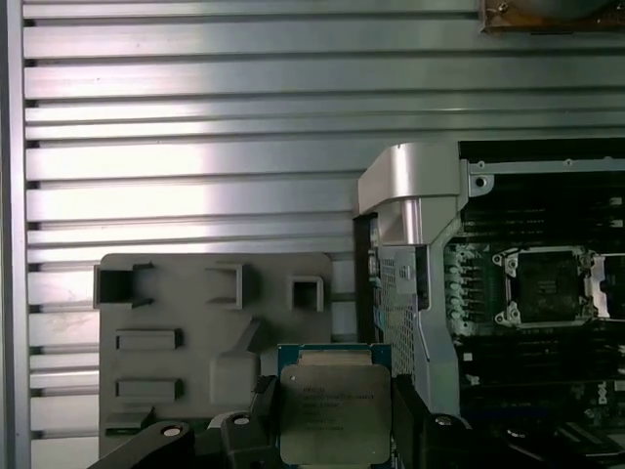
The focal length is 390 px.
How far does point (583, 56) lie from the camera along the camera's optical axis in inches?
15.31

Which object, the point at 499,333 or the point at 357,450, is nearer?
the point at 357,450

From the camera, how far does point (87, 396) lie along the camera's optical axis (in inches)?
14.45

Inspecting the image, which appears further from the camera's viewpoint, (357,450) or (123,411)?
(123,411)

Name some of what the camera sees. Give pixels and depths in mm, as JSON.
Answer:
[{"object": "cpu", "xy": [334, 401], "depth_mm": 148}, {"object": "case wall", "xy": [416, 254], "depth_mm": 225}, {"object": "socket", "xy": [548, 285], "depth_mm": 360}]

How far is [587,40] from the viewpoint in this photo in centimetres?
39.0

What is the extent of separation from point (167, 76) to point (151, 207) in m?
0.129

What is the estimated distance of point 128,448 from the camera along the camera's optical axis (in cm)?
9.4

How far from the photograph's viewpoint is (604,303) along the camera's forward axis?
352 millimetres

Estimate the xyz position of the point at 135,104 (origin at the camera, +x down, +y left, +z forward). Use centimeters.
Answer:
(-13.3, 17.2, 37.5)

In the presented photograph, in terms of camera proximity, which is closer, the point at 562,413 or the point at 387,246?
the point at 387,246

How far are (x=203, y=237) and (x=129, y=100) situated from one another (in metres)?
0.154

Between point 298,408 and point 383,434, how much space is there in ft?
0.112

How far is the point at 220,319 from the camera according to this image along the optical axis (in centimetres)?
36.6

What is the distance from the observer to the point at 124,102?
37.5cm

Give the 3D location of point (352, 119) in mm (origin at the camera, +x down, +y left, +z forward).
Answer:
(-118, -40, 380)

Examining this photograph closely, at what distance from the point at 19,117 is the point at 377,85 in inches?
13.84

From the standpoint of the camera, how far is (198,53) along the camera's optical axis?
1.239ft
